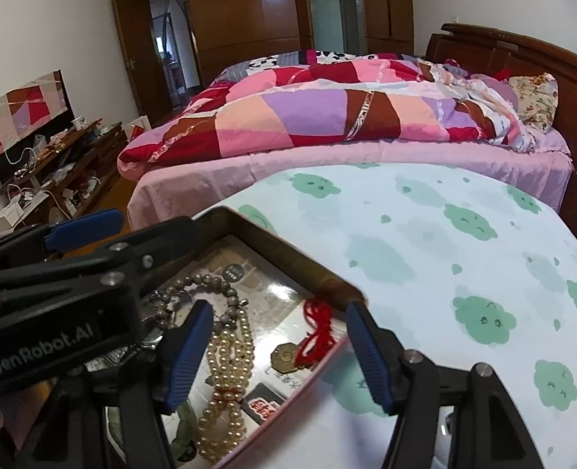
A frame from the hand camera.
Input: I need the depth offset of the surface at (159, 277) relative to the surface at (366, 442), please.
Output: Around 3.3 in, I think.
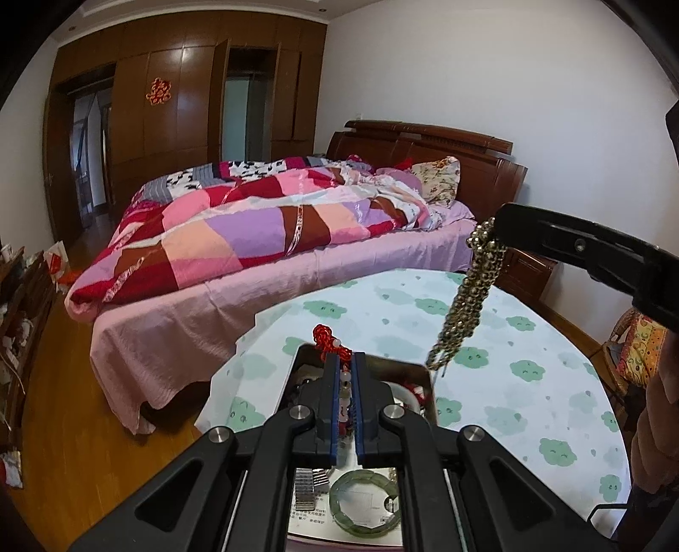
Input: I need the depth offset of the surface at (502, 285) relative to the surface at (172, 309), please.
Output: Around 30.1 in, I think.
